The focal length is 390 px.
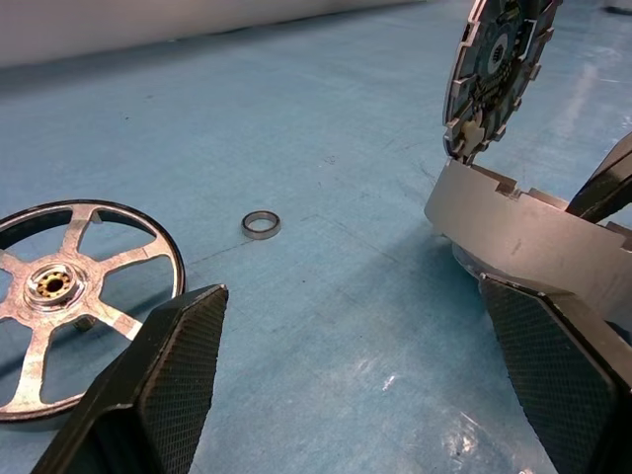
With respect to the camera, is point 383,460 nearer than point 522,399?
No

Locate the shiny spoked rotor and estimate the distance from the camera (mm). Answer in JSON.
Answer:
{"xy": [60, 297], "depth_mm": 127}

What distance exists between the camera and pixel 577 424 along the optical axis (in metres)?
0.066

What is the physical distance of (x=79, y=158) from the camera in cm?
27.0

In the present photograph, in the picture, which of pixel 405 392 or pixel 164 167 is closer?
pixel 405 392

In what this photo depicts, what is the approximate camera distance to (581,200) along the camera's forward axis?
0.133 m

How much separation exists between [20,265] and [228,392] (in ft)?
0.281

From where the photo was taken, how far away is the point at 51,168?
0.261 m

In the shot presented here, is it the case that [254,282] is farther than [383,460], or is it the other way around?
[254,282]

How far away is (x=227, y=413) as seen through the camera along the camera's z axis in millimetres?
132

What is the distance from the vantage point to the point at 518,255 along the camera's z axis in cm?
12.5

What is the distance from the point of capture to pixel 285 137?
0.956ft

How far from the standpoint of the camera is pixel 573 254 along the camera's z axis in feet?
0.382

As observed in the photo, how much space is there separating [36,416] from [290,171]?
18.0cm

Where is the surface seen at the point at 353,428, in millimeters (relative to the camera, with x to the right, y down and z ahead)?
(12, 62, 128)

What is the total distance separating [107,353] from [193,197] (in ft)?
0.342

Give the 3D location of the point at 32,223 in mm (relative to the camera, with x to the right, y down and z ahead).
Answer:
(-111, -7, 149)

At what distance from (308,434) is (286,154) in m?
0.189
